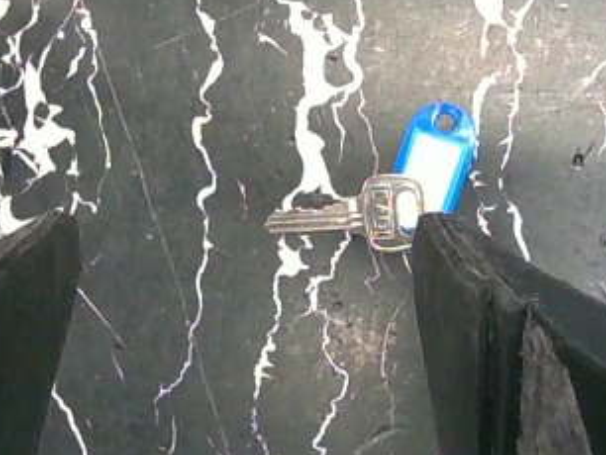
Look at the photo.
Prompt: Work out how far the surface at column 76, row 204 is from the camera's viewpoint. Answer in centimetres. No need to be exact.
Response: 27 cm

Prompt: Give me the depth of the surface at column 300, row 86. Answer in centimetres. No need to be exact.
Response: 25 cm

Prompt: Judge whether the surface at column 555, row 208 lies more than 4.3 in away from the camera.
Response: Yes

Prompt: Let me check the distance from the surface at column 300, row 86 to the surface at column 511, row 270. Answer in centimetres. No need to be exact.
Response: 15 cm

